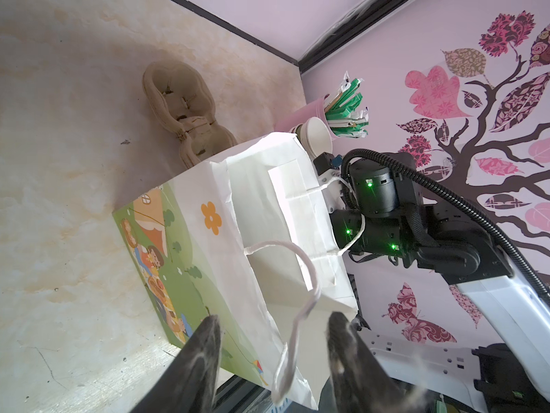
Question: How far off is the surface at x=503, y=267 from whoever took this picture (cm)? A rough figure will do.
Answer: Depth: 23 centimetres.

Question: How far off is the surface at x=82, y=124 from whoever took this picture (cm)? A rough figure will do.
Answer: Depth: 32 centimetres.

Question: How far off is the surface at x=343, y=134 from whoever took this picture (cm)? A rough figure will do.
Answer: Depth: 54 centimetres.

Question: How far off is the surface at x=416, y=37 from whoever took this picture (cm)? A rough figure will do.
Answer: Depth: 61 centimetres.

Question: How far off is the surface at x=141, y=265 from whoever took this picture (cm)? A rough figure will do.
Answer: Depth: 33 centimetres.

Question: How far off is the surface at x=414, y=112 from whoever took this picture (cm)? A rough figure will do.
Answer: Depth: 64 centimetres.

